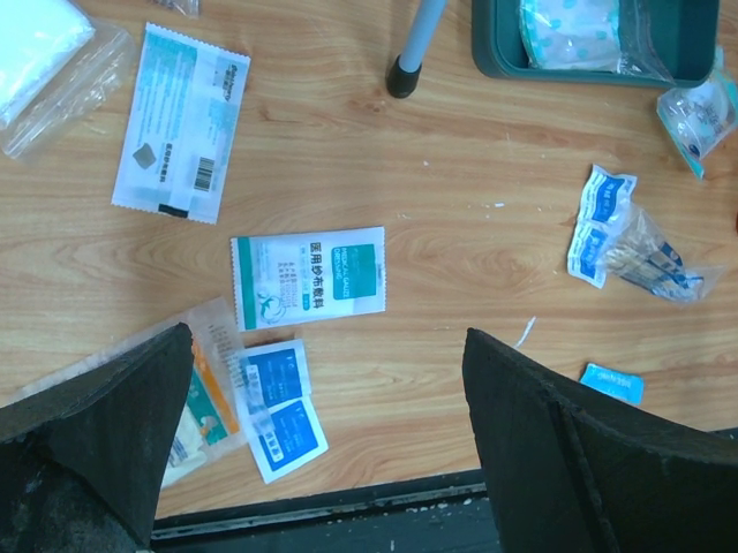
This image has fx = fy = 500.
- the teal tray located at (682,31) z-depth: 15.9 in
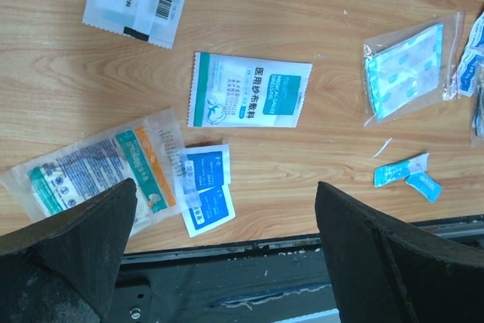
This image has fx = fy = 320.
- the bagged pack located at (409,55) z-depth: 11.8 in
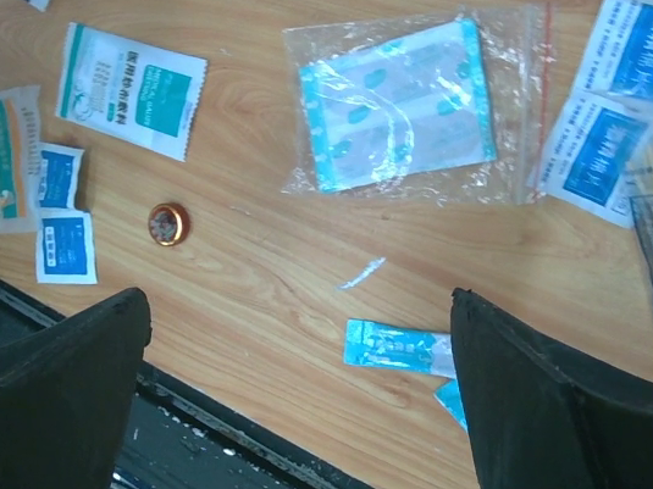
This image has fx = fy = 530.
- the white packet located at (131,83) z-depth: 12.2 in
